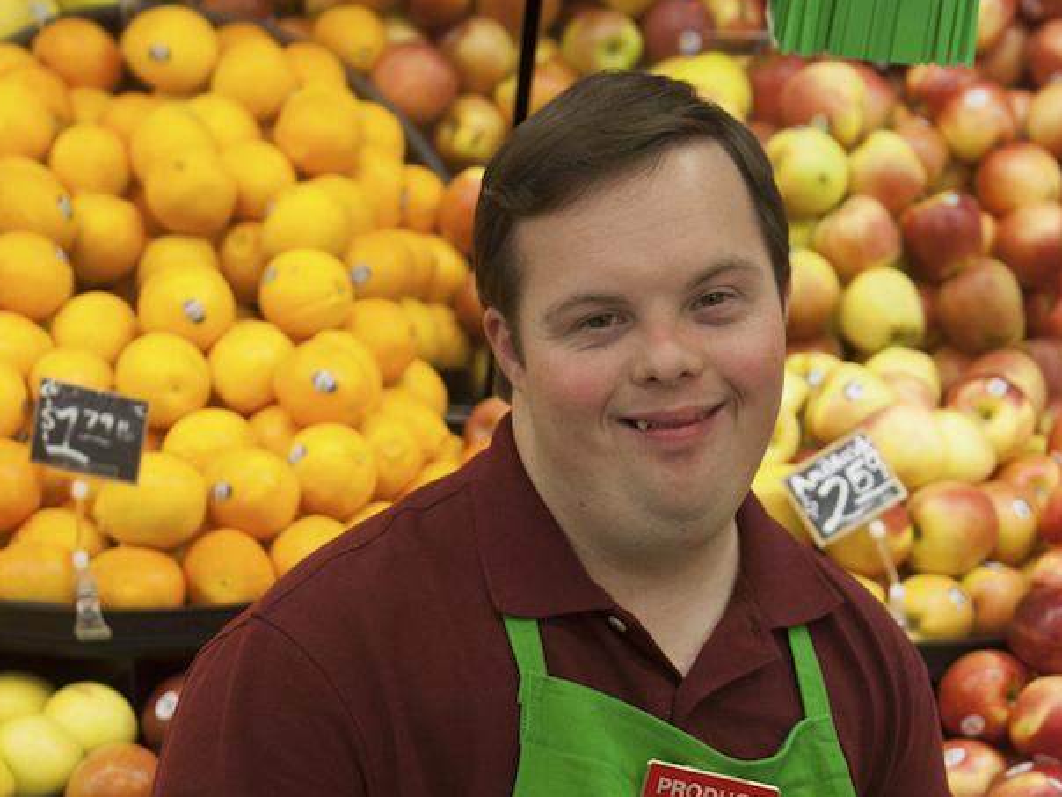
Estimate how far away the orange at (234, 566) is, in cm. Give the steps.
Opposite edges: (182, 567), (273, 567)
Real size ≈ 16.5 cm
Size in pixels = 273 - 182 = 91 px
Focal length ≈ 1210 px
Depth = focal length · real size / size in pixels = 1210 · 16.5 / 91 = 219.4 cm
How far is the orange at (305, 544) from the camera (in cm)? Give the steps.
Opposite edges: (274, 568), (339, 521)
Real size ≈ 15.3 cm
Size in pixels = √((339 - 274)² + (568 - 521)²) = 80 px
Depth = focal length · real size / size in pixels = 1210 · 15.3 / 80 = 231.4 cm
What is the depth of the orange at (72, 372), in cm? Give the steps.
Opposite edges: (27, 382), (113, 369)
Real size ≈ 16.2 cm
Size in pixels = √((113 - 27)² + (382 - 369)²) = 87 px
Depth = focal length · real size / size in pixels = 1210 · 16.2 / 87 = 225.3 cm
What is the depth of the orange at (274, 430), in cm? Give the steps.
Opposite edges: (250, 416), (285, 454)
Real size ≈ 10.5 cm
Size in pixels = √((285 - 250)² + (454 - 416)²) = 52 px
Depth = focal length · real size / size in pixels = 1210 · 10.5 / 52 = 244.3 cm
